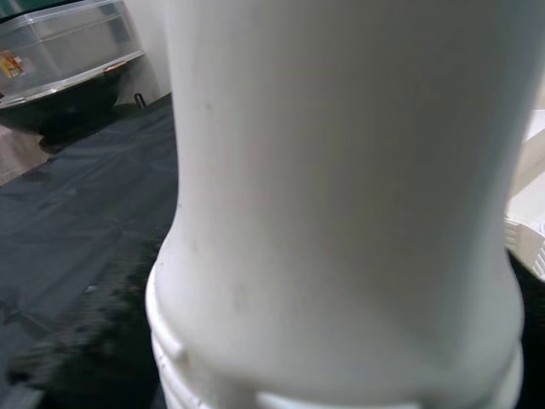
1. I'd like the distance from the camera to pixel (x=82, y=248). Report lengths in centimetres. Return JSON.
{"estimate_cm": 35.4}
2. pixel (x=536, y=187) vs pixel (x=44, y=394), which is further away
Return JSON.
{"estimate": "pixel (x=536, y=187)"}
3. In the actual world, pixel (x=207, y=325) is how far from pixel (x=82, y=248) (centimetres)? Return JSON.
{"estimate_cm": 34.5}
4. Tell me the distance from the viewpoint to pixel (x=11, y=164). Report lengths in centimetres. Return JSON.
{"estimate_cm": 99.7}
